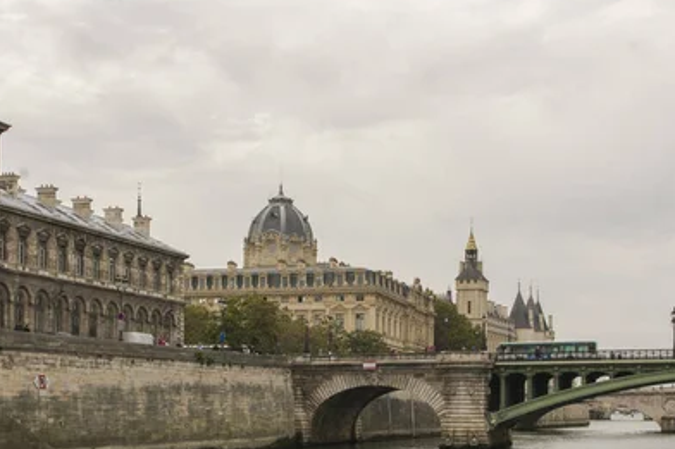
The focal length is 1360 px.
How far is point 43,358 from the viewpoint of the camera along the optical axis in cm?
5949

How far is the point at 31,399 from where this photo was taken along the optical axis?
191ft

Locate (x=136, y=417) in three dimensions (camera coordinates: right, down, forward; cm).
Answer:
(-991, 953, 6699)

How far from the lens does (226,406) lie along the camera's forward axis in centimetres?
7831

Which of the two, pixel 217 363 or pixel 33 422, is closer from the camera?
pixel 33 422

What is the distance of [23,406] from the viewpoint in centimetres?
5738

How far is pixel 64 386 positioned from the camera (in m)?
60.7

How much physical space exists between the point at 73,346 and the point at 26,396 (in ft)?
15.4

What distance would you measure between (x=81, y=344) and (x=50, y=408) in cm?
424

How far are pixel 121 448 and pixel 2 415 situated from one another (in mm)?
13798

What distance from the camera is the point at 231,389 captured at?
79339mm

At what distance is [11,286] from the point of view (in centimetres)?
7484

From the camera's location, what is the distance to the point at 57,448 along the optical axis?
59.0m

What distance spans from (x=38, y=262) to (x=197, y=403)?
12.9m

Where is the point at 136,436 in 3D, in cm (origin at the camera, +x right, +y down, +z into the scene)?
(-988, 1043, 6673)

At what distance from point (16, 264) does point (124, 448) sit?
15620mm

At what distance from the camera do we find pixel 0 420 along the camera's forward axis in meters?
51.3

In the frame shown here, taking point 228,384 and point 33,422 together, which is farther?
point 228,384

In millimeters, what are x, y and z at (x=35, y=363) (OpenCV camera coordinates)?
(-13137, 6063, 58791)

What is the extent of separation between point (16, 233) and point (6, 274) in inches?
108
